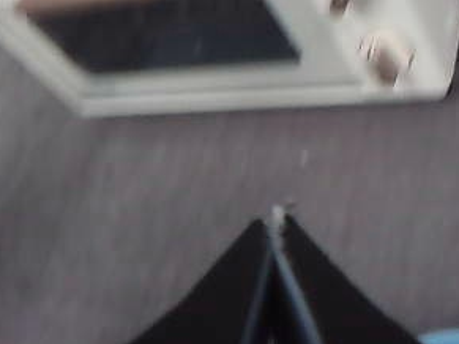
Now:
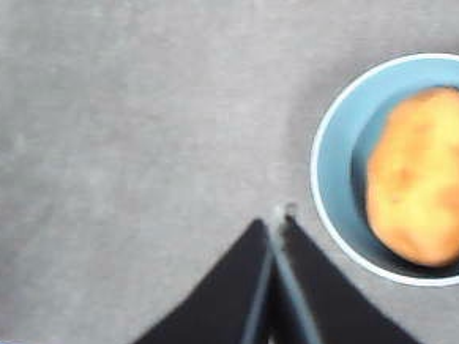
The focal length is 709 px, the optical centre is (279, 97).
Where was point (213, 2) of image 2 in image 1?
hidden
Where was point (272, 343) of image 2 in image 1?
on the gripper
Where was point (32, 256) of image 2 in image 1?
out of view
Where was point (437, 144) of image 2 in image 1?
out of view
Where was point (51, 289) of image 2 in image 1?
out of view
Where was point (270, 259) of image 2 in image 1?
on the gripper
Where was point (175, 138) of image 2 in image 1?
out of view
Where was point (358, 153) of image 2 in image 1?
out of view
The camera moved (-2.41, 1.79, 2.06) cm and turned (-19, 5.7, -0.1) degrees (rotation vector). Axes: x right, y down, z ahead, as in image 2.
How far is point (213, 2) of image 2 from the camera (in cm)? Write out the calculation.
In image 1: hidden, so can't triangulate
Estimated depth ≈ 50.6 cm
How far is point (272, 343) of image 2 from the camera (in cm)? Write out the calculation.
In image 1: it moves with the camera, so can't triangulate
Estimated depth ≈ 12.1 cm
